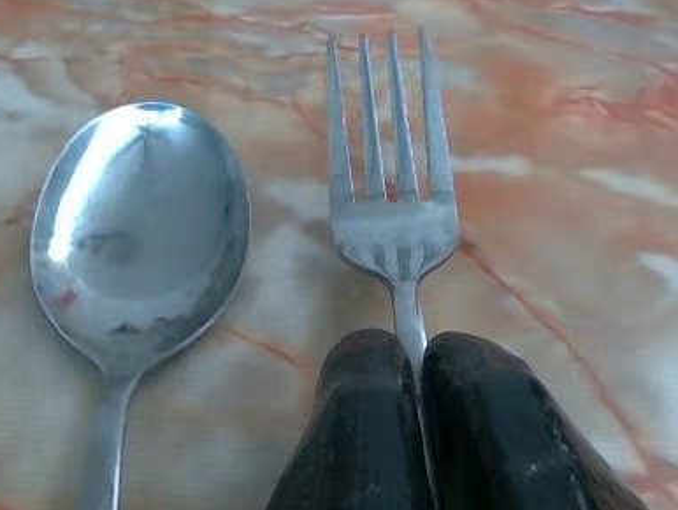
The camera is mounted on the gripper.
How much farther pixel [677, 27] is than pixel [83, 248] from the camera: 3.6 in.
A string stretched from the fork located at [394, 227] to the spoon located at [141, 229] would measure 1.9 in.
The camera is separated from the spoon located at [141, 229] by 5.1 in.
